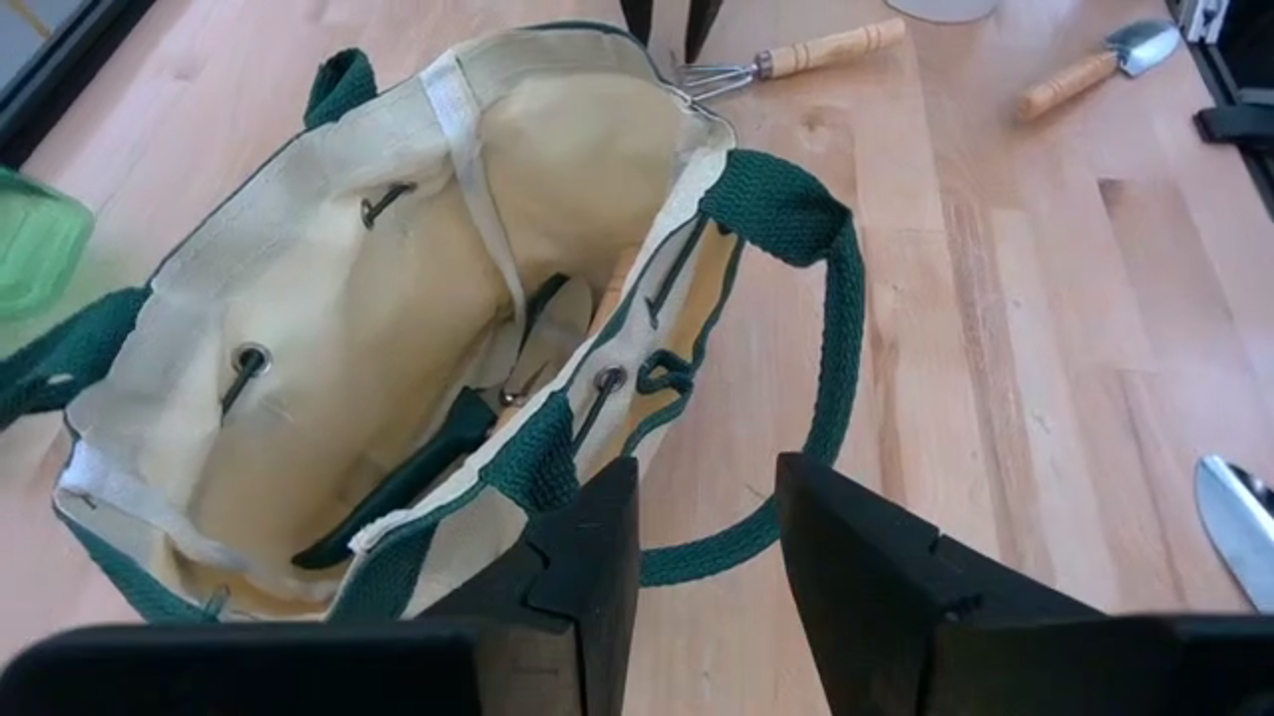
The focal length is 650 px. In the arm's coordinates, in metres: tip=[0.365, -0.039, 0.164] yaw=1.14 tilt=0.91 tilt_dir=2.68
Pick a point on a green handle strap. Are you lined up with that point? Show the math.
Green handle strap: at (60, 364)
Spot straight below the gripper: (671, 581)
Offset right in the image ≈ -0.141 m
Offset up in the image ≈ 0.034 m
Image right, in the arm's axes = (cos(yaw), sin(yaw)) = (cos(1.14), sin(1.14)) = (0.418, 0.909)
Image up, in the arm's axes = (-sin(yaw), cos(yaw)) = (-0.909, 0.418)
Move = offset right * image right + offset up * image up = -0.141 * (0.418, 0.909) + 0.034 * (-0.909, 0.418) = (-0.090, -0.114) m
Goal = tip + move = (0.365, -0.039) + (-0.090, -0.114) = (0.275, -0.153) m
Length of the move = sqrt((-0.090)^2 + (-0.114)^2) = 0.145 m
Lined up (within 0.02 m)? 0.145 >= 0.02, so no
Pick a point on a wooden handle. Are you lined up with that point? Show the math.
Wooden handle: at (807, 56)
Spot straight below the gripper: (671, 581)
Offset right in the image ≈ 0.100 m
Offset up in the image ≈ 0.346 m
Image right, in the arm's axes = (cos(yaw), sin(yaw)) = (cos(1.14), sin(1.14)) = (0.418, 0.909)
Image up, in the arm's axes = (-sin(yaw), cos(yaw)) = (-0.909, 0.418)
Move = offset right * image right + offset up * image up = 0.100 * (0.418, 0.909) + 0.346 * (-0.909, 0.418) = (-0.273, 0.236) m
Goal = tip + move = (0.365, -0.039) + (-0.273, 0.236) = (0.092, 0.197) m
Length of the move = sqrt((-0.273)^2 + 0.236^2) = 0.361 m
Lined up (within 0.02 m)? 0.361 >= 0.02, so no
